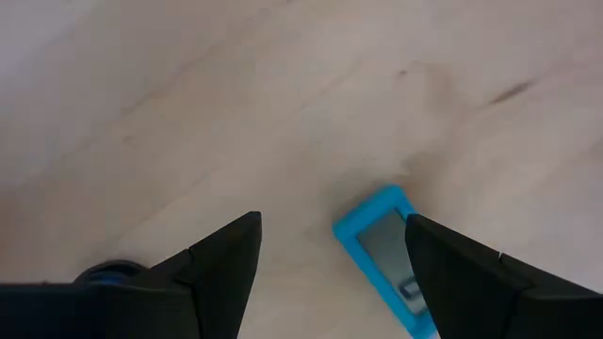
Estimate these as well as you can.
what in-plane offset gets the end effector aligned with the small dark cap at (107, 274) in the wrist cam view
Measure in centimeters. No need to be exact. Count right and up as positive. (-10, -4)
How far away from the fingertips is the teal block at (386, 256)? Measure in centimeters. No need to be exact. 4
4 cm forward along the gripper axis — would that still leave it short of the small dark cap at (107, 274)? Write 1 for yes and 0 for no. 0
